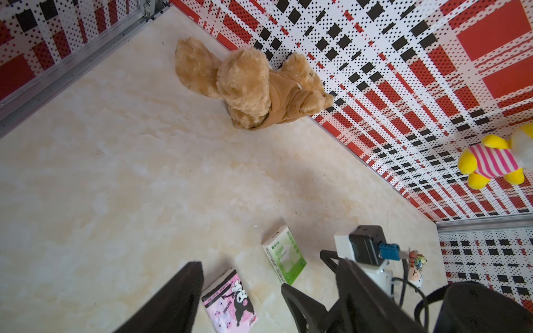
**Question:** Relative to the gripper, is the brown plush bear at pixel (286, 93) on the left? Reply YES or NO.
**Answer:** NO

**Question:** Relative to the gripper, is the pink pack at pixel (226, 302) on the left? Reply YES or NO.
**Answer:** YES

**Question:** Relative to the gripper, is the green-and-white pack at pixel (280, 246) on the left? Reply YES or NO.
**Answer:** NO

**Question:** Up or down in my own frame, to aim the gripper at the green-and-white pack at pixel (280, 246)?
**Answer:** Down

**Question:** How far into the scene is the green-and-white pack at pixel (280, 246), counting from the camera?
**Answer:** About 32 centimeters

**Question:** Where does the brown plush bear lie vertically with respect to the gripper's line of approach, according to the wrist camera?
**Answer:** 4 centimeters up

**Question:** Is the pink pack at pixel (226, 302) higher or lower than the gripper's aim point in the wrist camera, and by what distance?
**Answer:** 18 centimeters down

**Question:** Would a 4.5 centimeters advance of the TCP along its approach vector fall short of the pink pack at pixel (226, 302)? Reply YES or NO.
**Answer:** YES

